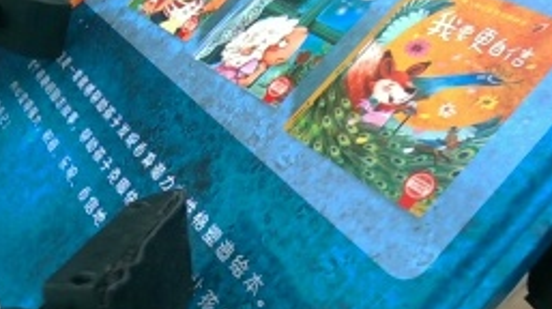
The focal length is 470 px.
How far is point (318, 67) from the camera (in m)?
0.103
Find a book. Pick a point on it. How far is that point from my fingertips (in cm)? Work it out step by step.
Where the fingertips would meet: at (357, 213), depth ≈ 11.2 cm
Book: at (402, 116), depth ≈ 8.9 cm
Ahead = object depth - fingertip depth = 8.9 - 11.2 = -2.3 cm
Right of the fingertips ≈ 0.7 cm
Down from the fingertips ≈ -2.0 cm
Straight-line distance = √(ahead² + right² + down²) = √((-2.3)² + 0.7² + (-2.0)²) = 3.1 cm
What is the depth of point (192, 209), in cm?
10.2
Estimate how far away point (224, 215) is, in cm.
9.7
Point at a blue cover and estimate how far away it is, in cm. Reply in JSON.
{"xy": [351, 288], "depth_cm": 8.0}
